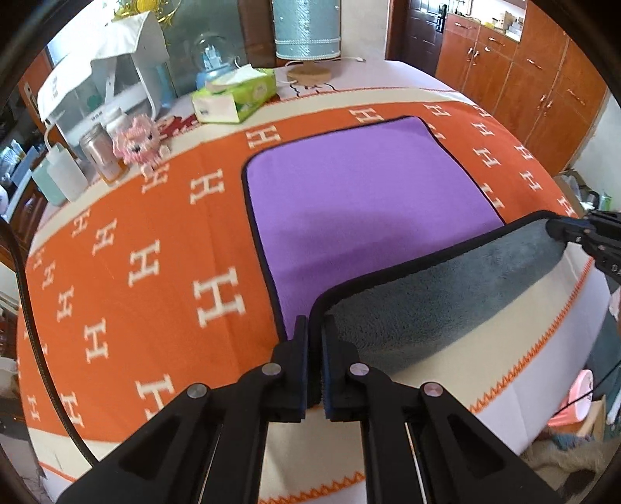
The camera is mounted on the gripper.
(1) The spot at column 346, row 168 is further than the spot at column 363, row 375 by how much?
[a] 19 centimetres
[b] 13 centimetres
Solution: [a] 19 centimetres
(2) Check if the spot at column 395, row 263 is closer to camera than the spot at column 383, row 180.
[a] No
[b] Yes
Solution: [b] Yes
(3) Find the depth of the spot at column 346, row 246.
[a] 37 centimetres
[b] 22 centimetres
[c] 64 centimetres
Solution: [b] 22 centimetres
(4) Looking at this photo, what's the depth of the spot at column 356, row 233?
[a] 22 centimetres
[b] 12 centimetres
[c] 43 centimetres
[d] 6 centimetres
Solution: [a] 22 centimetres
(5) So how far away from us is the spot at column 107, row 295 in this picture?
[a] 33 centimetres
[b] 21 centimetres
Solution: [b] 21 centimetres
